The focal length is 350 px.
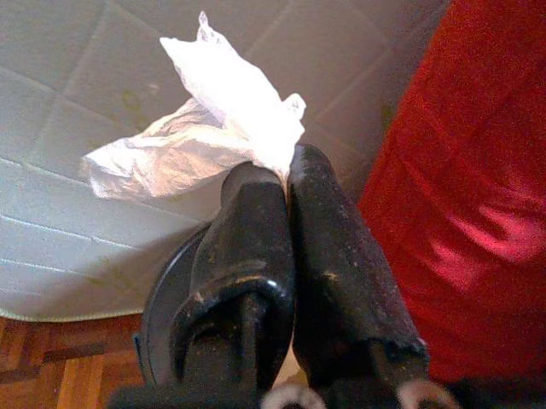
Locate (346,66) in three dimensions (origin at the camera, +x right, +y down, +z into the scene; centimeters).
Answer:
(7.1, -12.8, 32.2)

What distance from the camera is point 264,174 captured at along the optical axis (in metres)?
0.078

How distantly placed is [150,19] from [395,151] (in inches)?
8.37

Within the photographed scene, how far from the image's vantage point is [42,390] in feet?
2.123

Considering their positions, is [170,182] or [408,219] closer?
[170,182]

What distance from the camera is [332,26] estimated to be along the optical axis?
11.38 inches

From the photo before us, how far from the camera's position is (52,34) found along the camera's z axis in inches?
10.04

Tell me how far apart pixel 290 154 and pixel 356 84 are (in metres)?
0.287

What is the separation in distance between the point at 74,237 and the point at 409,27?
0.465 metres

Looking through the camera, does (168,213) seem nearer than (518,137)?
No

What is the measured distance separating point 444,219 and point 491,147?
86 millimetres

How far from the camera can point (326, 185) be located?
72 mm

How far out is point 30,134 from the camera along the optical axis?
0.322 metres

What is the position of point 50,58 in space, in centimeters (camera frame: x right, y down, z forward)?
(-17.3, -11.3, 26.9)

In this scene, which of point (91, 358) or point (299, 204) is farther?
point (91, 358)

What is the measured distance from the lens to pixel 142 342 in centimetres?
44.2

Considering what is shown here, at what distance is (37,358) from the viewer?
679mm
